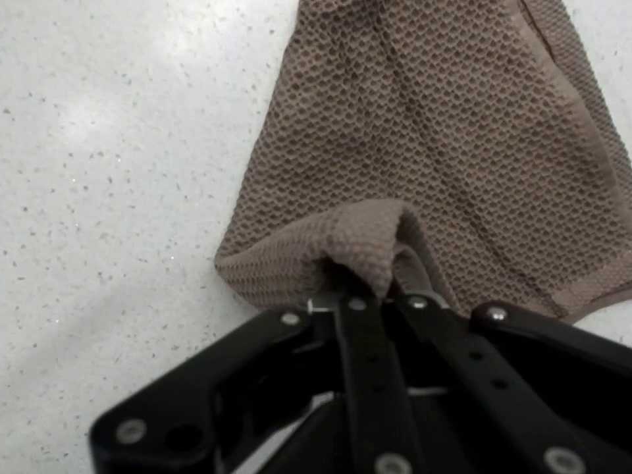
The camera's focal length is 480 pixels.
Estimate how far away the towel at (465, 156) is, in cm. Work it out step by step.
Actual size ≈ 21.1 cm
Opposite edges: (254, 146), (630, 165)
Apparent size = sqrt((630 - 254)^2 + (165 - 146)^2) = 376 px
Distance from the camera = focal length * actual size / apparent size = 480 * 21.1 / 376 = 26.9 cm
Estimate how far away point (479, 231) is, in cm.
26.7
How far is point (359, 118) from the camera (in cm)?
25.4
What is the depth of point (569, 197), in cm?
26.8
